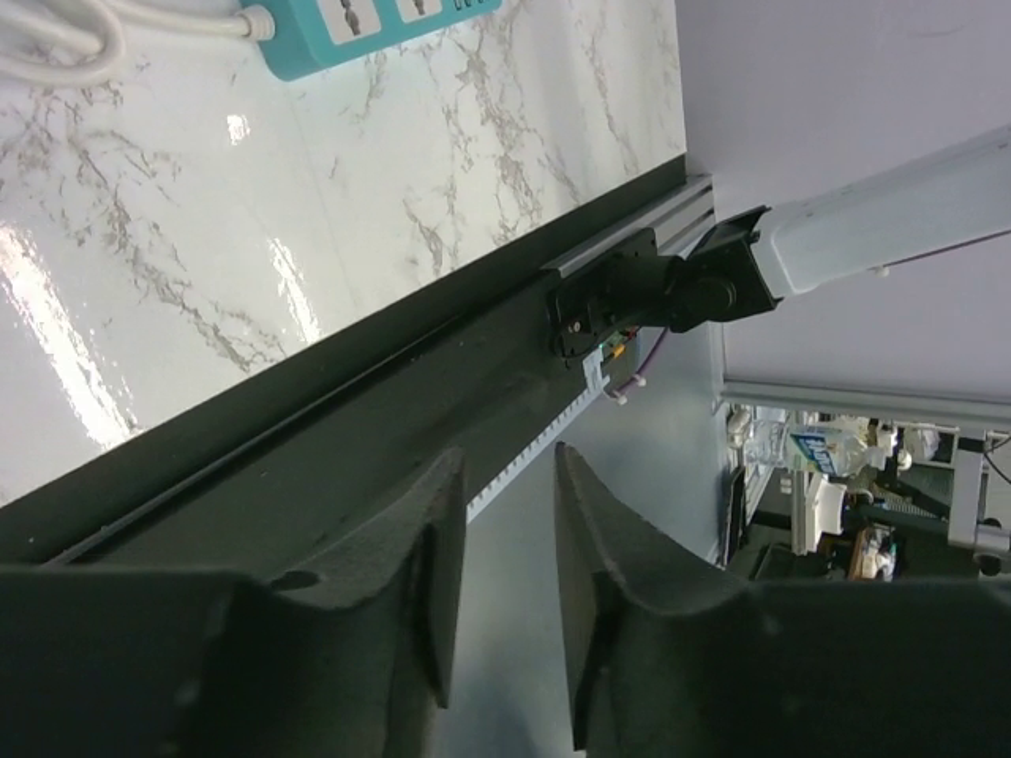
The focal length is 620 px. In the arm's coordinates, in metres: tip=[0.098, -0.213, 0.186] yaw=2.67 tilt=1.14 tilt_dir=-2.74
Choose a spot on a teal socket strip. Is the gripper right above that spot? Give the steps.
Teal socket strip: pixel (321, 35)
Where the gripper would land: (151, 401)
Gap right in the picture ≈ 0.064 m
Gap up in the picture ≈ 0.157 m
Picture right, in the arm's axes = (cos(yaw), sin(yaw)) = (cos(2.67), sin(2.67)) = (-0.891, 0.454)
Picture up, in the arm's axes = (-sin(yaw), cos(yaw)) = (-0.454, -0.891)
Move = gap right · picture right + gap up · picture up = 0.064 · (-0.891, 0.454) + 0.157 · (-0.454, -0.891) = (-0.128, -0.111) m
Goal = tip + move = (0.098, -0.213) + (-0.128, -0.111) = (-0.030, -0.324) m
Length of the move = √((-0.128)² + (-0.111)²) = 0.169 m
Lined up (within 0.02 m)? 0.169 ≥ 0.02, so no
